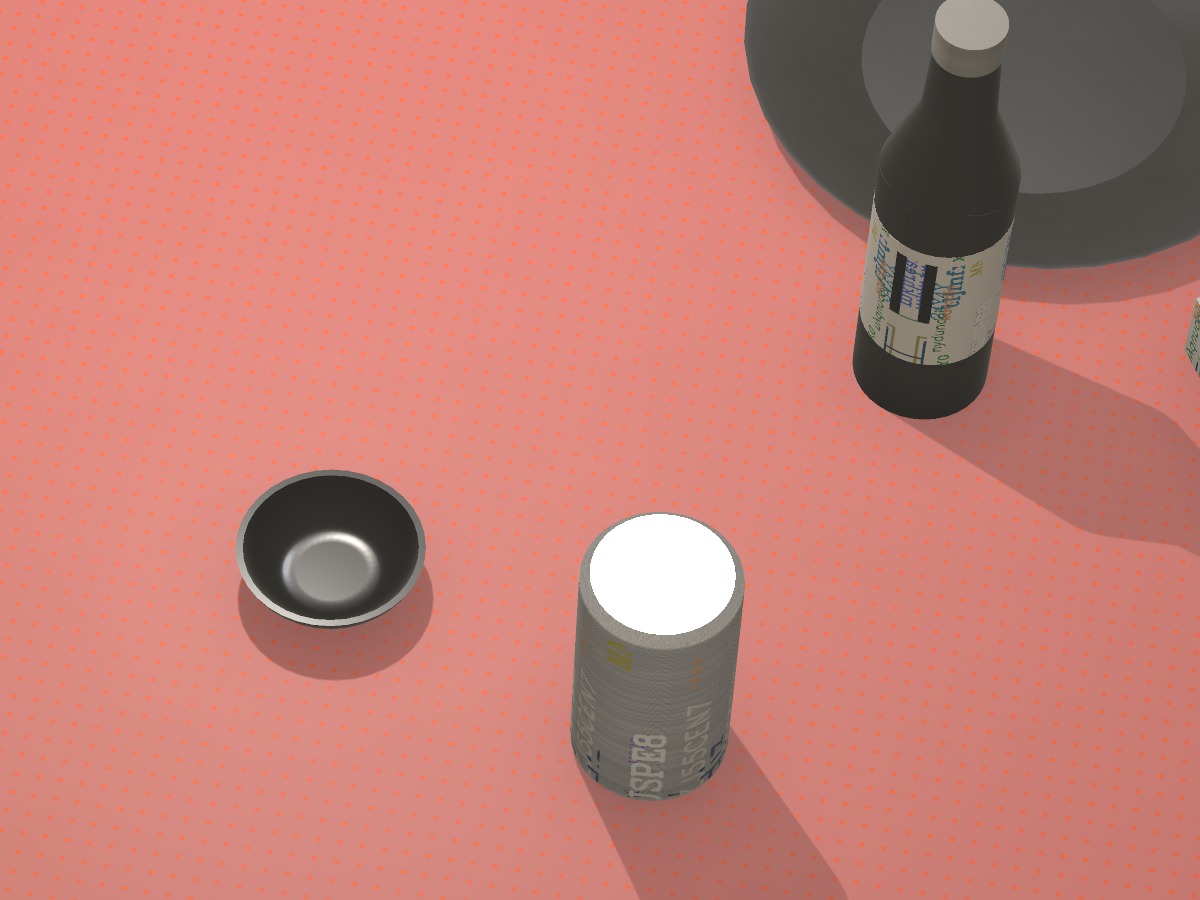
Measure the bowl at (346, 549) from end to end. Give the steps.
Actual span ≈ 8.0 cm
Endpoints: (236, 549), (425, 549)
Apparent span = 425 - 236 = 189 px
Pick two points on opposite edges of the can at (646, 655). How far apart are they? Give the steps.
Actual span ≈ 6.5 cm
Endpoints: (575, 650), (736, 662)
Apparent span = sqrt((736 - 575)^2 + (662 - 650)^2) = 161 px
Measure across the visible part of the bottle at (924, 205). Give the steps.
Actual span ≈ 5.9 cm
Endpoints: (873, 198), (1013, 217)
Apparent span = sqrt((1013 - 873)^2 + (217 - 198)^2) = 141 px
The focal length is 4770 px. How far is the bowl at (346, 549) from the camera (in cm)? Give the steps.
Depth = focal length * actual span / apparent span = 4770 * 8.0 / 189 = 201.9 cm
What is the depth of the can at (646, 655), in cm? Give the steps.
Depth = focal length * actual span / apparent span = 4770 * 6.5 / 161 = 192.6 cm
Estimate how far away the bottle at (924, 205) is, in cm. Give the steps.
Depth = focal length * actual span / apparent span = 4770 * 5.9 / 141 = 199.6 cm
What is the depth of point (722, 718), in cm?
194.6
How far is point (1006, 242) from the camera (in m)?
2.017
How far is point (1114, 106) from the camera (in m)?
2.198
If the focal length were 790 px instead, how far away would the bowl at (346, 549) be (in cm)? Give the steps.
Depth = focal length * actual span / apparent span = 790 * 8.0 / 189 = 33.4 cm
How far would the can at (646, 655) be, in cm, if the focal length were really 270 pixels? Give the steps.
Depth = focal length * actual span / apparent span = 270 * 6.5 / 161 = 10.9 cm
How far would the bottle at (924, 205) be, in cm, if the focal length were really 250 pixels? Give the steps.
Depth = focal length * actual span / apparent span = 250 * 5.9 / 141 = 10.5 cm
